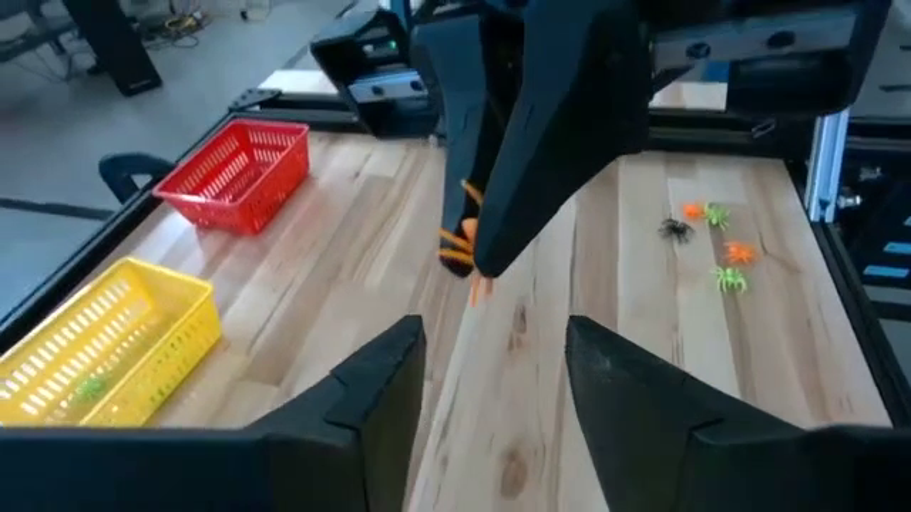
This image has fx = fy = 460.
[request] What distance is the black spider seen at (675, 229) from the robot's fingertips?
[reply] 413 mm
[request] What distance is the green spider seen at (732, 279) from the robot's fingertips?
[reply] 385 mm
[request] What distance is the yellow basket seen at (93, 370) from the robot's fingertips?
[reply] 442 mm
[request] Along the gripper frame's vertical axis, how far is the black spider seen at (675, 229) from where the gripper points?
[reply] down by 74 mm
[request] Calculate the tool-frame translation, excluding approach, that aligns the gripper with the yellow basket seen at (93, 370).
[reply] left by 328 mm, down by 171 mm
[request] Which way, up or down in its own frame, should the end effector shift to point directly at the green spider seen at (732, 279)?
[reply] down
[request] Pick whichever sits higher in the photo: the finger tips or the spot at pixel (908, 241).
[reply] the spot at pixel (908, 241)
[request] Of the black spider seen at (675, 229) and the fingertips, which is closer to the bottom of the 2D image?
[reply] the fingertips
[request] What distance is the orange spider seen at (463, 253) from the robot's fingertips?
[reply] 27 mm
